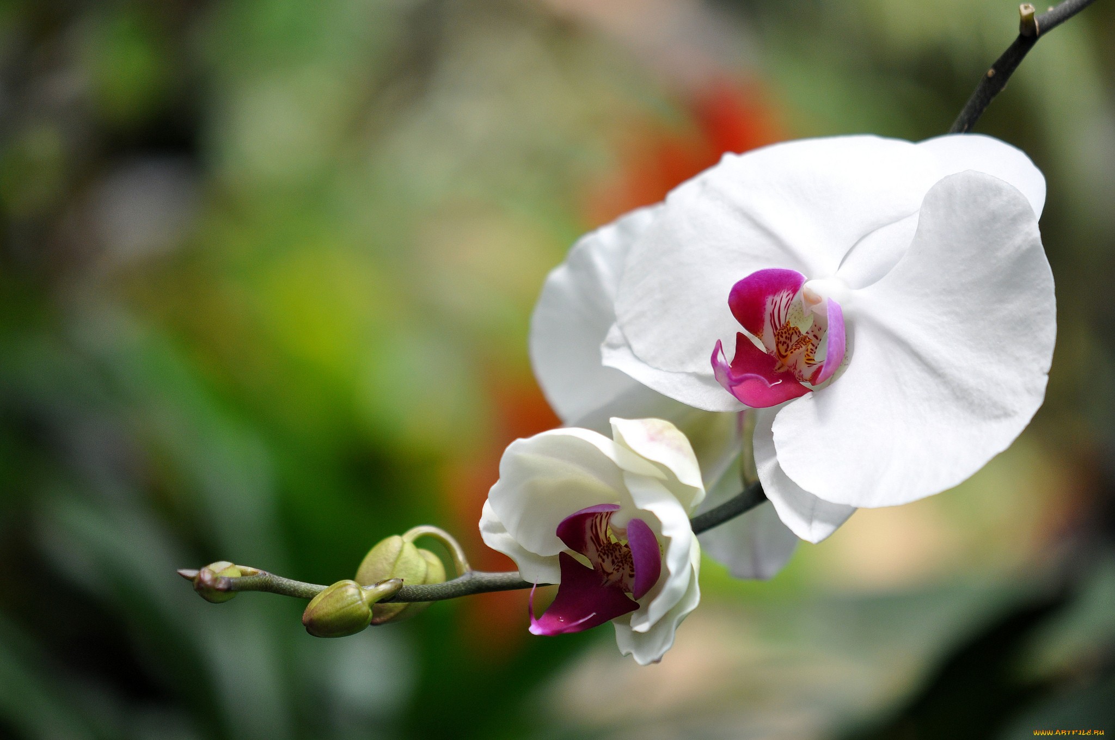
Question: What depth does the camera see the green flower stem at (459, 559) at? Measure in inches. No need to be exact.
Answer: ~8 in

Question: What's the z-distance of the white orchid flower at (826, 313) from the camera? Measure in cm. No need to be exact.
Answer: ~20 cm

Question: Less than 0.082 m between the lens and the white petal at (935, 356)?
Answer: no

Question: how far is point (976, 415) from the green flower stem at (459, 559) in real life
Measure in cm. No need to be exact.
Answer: ~10 cm

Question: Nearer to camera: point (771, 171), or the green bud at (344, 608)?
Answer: the green bud at (344, 608)

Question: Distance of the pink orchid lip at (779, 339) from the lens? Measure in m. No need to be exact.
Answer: ~0.20 m

